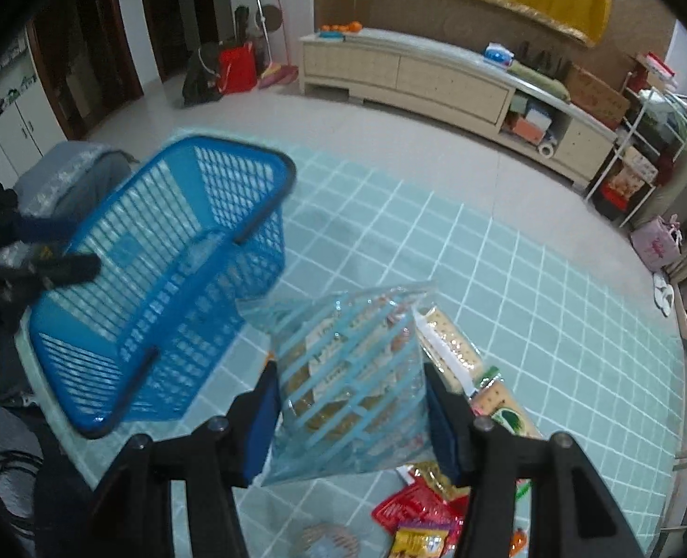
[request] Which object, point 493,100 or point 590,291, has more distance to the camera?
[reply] point 493,100
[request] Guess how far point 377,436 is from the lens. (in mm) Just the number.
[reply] 83
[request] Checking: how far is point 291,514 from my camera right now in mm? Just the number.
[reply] 184
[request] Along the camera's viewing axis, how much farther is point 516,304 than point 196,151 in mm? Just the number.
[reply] 38
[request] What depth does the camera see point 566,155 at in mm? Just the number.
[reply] 1020
